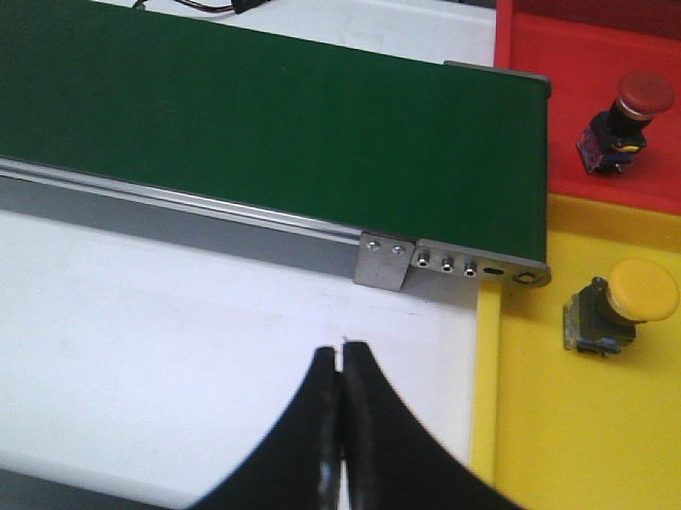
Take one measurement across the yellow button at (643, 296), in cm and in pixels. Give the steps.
Actual size: about 3.6 cm
Opposite edges: (643, 259), (643, 320)
Size in the image = 320 - 259 = 61 px
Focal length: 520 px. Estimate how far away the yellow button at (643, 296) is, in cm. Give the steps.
Distance from the camera = focal length * actual size / size in the image = 520 * 3.6 / 61 = 30.7 cm
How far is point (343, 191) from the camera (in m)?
0.33
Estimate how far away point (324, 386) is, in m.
0.09
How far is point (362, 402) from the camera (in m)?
0.09
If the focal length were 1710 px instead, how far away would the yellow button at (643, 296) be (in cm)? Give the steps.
Distance from the camera = focal length * actual size / size in the image = 1710 * 3.6 / 61 = 100.9 cm
